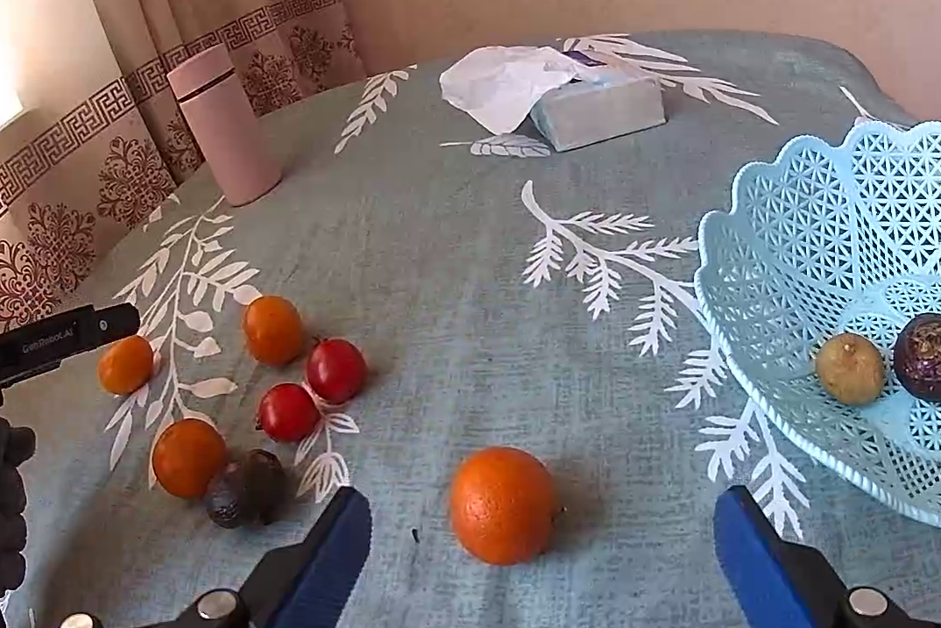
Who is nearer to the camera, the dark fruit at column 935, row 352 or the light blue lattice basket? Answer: The dark fruit
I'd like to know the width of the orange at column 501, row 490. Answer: 3.3 cm
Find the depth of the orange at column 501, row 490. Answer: 15.8 cm
